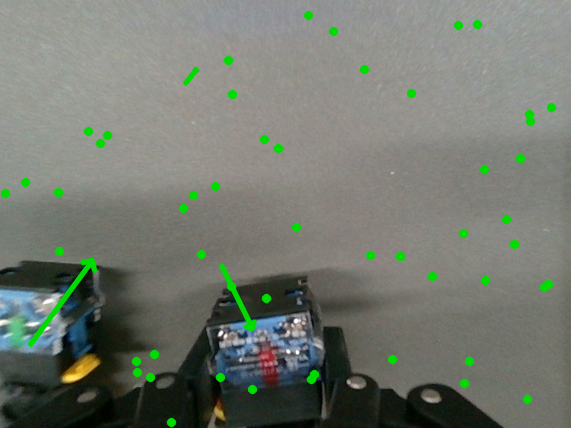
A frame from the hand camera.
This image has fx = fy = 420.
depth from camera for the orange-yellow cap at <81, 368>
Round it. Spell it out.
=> sixteen centimetres
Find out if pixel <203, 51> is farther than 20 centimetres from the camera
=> no
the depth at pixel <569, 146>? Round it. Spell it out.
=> fifteen centimetres
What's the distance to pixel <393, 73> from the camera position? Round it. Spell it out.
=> fifteen centimetres
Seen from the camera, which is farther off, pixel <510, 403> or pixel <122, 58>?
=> pixel <510, 403>
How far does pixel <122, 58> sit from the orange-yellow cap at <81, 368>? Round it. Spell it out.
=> twelve centimetres
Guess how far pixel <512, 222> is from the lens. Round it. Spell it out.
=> sixteen centimetres
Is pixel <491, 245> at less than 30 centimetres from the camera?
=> yes
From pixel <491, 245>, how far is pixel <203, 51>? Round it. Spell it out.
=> thirteen centimetres
